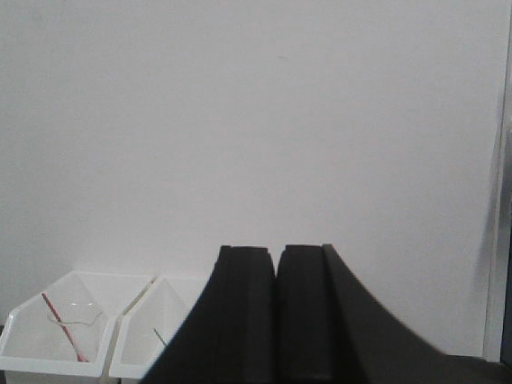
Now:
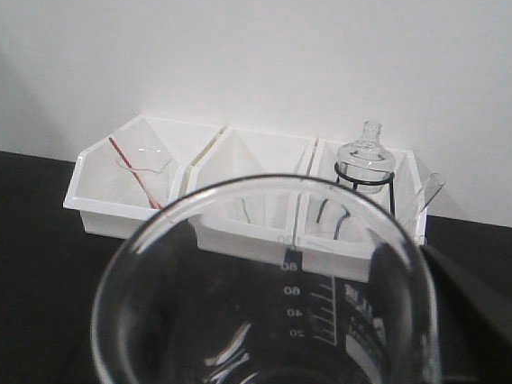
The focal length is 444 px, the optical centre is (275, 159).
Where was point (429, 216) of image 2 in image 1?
hidden
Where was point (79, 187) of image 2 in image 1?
[7, 346]
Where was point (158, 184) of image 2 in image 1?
[87, 336]
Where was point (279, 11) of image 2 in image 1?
[205, 171]
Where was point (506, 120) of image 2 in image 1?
[400, 253]
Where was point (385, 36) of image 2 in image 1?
[293, 188]
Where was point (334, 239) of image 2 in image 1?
hidden
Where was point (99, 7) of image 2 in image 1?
[42, 174]
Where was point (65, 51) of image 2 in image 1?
[3, 214]
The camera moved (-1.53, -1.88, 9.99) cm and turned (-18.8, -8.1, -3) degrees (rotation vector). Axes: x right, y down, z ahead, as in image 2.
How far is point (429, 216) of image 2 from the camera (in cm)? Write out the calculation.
Match in image 1: hidden, so can't triangulate
Depth ≈ 78.2 cm
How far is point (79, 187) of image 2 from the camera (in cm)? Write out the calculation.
Match in image 1: (7, 346)
Lens distortion: small
With the camera's turn undone = (7, 346) rotated by (18.8, 8.1, 3) degrees = (97, 173)
Disparity in x = 97 − 79 = 18 px
Pixels from centre = 97 − 275 = -178 px
Depth = (focal length × move right − pixels from centre × move ahead) / disparity = (444 × (-1.53) − (-178) × 9.99) / 18 = (-679.32 − (-1778.22)) / 18 = 1098.9 / 18 = 61.1 cm
